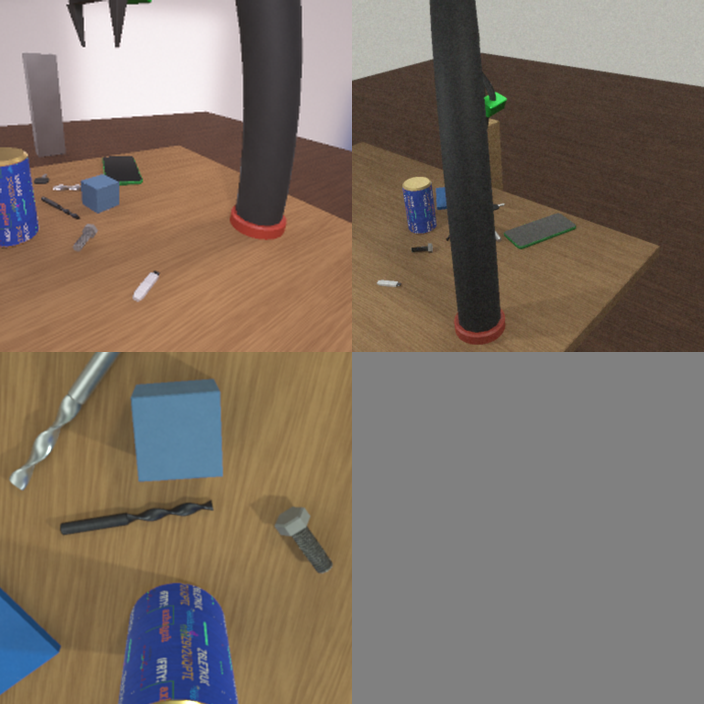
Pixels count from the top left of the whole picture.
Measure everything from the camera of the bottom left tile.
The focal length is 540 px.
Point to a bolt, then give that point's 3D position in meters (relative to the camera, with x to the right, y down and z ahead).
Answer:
(303,537), at (0.079, 0.006, 0.338)

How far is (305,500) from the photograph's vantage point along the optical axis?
1.129 feet

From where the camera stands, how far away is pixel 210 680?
0.909ft

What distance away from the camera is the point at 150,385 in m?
0.308

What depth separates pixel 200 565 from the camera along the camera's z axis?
0.362m

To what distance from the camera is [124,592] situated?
1.214ft

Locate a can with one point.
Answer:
(177, 677)

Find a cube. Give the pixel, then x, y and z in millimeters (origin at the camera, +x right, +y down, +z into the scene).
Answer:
(177, 429), at (1, -51, 279)

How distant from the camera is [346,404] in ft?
1.049

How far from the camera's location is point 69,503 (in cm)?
34.4
